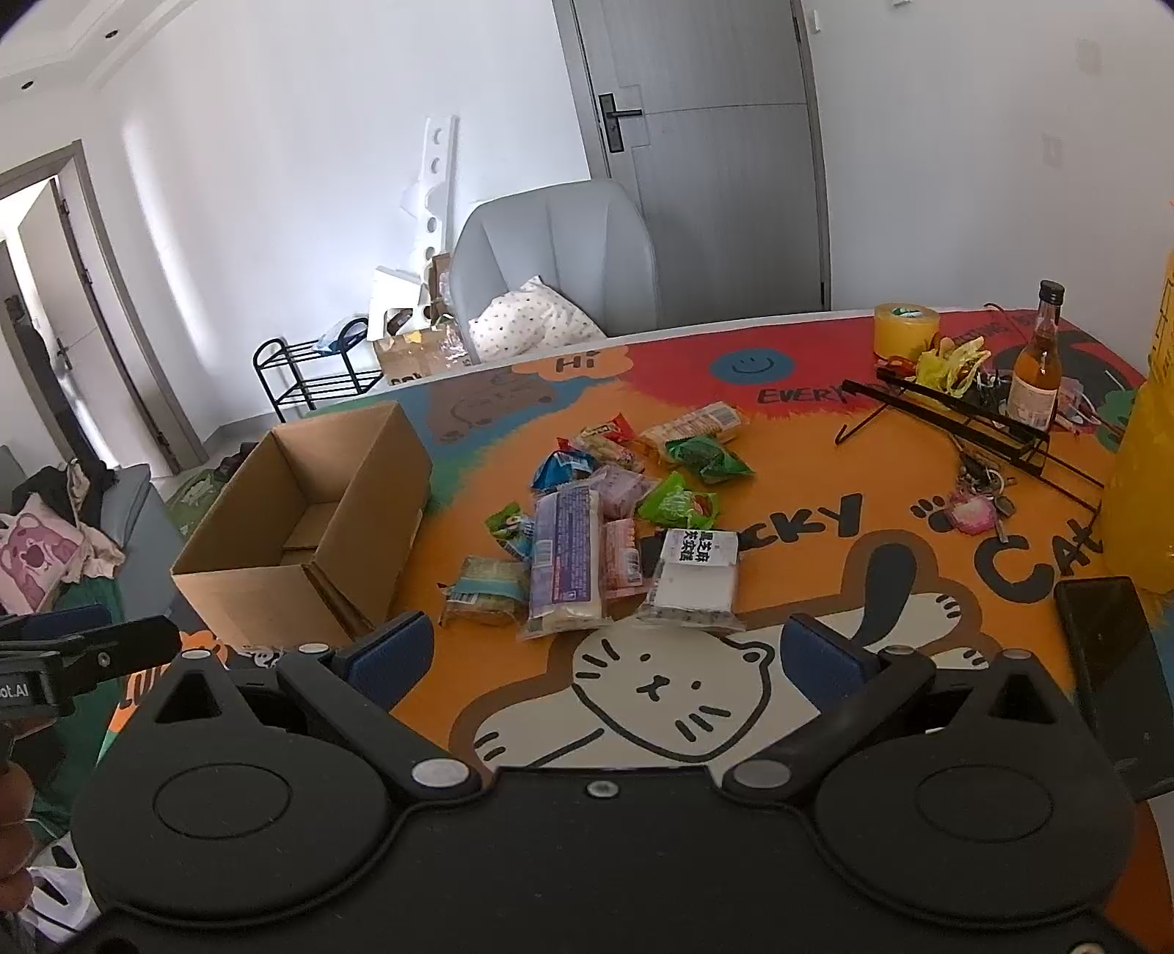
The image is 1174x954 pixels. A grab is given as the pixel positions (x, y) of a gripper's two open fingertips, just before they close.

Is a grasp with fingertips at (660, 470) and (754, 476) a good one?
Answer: No

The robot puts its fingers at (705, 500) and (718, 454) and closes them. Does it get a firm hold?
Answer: Yes

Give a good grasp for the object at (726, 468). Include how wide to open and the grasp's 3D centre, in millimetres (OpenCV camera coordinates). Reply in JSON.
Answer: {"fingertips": [[650, 475], [753, 483]], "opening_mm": 88, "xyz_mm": [80, -4, 446]}

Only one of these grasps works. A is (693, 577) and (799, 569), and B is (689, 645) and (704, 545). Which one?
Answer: B

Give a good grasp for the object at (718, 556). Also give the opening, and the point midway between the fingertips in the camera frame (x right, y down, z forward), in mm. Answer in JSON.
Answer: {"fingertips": [[636, 598], [755, 584]], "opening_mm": 80, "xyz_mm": [62, 72, 356]}

